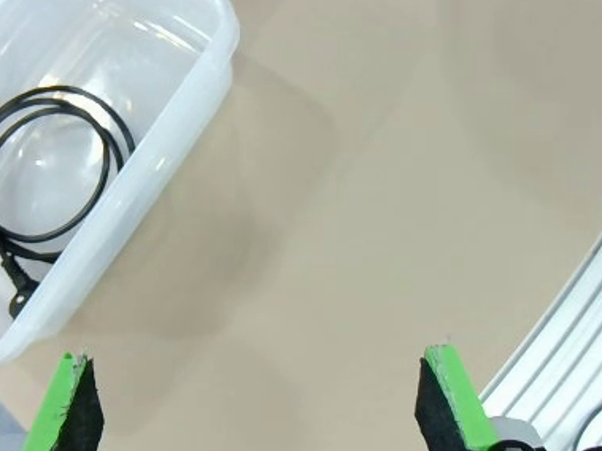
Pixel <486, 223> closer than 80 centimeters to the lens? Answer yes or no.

yes

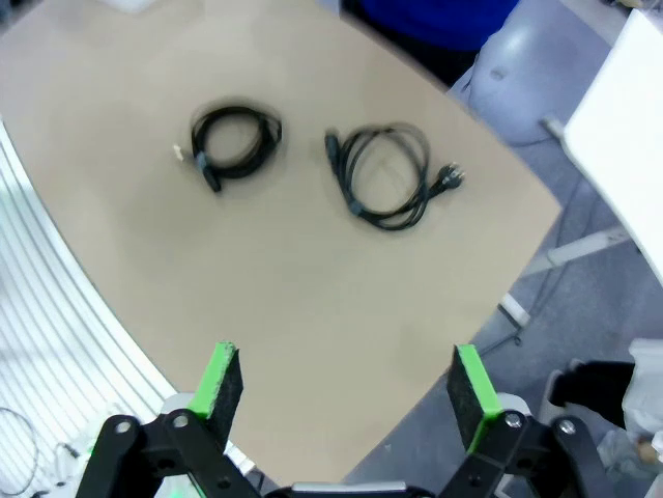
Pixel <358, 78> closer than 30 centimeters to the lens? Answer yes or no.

no

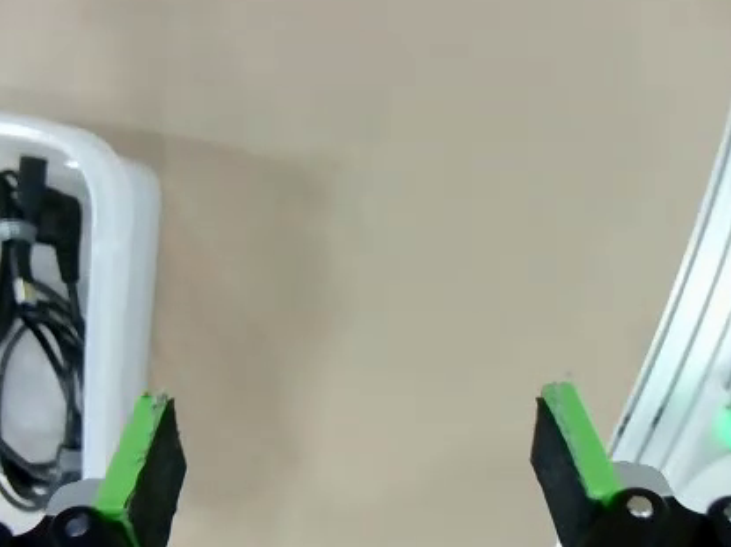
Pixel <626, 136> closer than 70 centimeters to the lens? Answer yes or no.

yes

